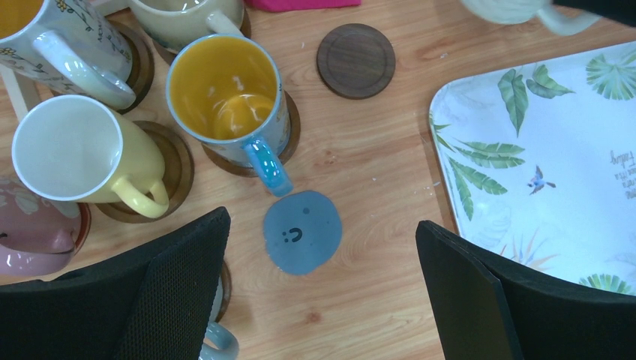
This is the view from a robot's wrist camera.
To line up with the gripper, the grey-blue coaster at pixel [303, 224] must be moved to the right in this image.
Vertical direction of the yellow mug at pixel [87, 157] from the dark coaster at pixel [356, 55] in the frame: down
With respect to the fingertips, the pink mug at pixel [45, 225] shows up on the left side of the frame.
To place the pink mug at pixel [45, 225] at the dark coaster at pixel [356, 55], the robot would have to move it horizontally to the right in the image.
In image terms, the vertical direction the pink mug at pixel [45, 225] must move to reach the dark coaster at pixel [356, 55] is up.
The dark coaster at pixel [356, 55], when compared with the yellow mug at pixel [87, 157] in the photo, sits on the right.
